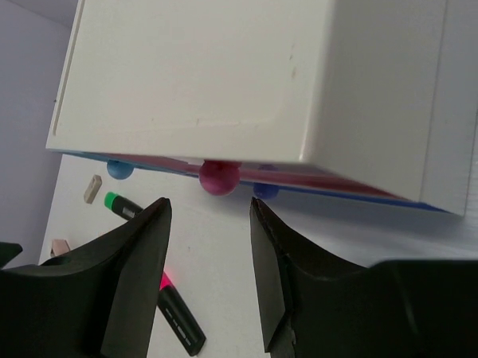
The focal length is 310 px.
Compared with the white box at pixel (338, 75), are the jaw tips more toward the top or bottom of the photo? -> bottom
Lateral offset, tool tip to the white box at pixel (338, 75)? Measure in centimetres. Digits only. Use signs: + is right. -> 3
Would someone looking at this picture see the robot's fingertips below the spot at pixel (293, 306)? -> no
